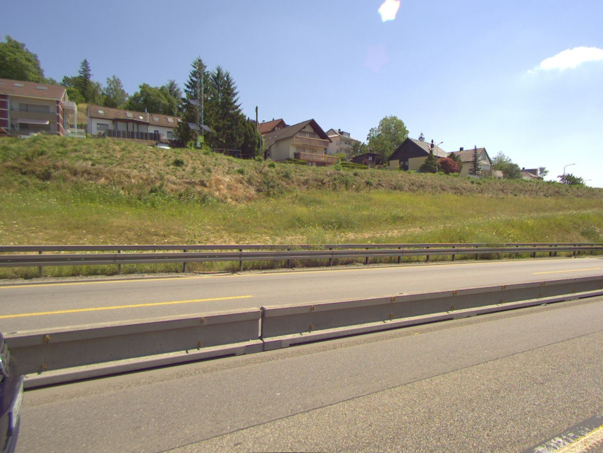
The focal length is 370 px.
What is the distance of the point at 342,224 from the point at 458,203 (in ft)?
85.4

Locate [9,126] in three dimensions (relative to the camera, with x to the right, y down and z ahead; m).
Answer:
(-6.40, -2.10, 7.99)

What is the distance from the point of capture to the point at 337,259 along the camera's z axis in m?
15.7

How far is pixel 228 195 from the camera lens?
35.2 metres

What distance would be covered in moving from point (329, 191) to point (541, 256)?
2527 centimetres

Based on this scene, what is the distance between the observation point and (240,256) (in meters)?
13.0

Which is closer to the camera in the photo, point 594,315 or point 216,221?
point 594,315

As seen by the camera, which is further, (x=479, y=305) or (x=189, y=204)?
(x=189, y=204)

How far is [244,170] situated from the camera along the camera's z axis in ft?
136

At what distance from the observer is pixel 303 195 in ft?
128

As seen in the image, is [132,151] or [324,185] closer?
[132,151]

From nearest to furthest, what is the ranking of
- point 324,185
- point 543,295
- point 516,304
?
1. point 516,304
2. point 543,295
3. point 324,185

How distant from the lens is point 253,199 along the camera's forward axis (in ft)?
120

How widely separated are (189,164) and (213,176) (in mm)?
3547

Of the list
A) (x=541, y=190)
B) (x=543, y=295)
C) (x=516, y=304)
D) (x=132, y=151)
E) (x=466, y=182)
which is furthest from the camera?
(x=541, y=190)

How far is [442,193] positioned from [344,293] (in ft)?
164

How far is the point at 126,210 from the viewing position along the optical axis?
24.7m

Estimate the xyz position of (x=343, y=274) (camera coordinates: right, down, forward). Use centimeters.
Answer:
(138, 150, 1216)

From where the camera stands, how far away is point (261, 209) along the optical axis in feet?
99.5

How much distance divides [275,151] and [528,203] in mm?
42058

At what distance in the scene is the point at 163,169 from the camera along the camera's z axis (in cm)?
3422

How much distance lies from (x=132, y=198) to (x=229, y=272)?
19814 millimetres

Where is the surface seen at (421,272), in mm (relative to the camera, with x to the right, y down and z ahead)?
(4156, 1527, 12984)
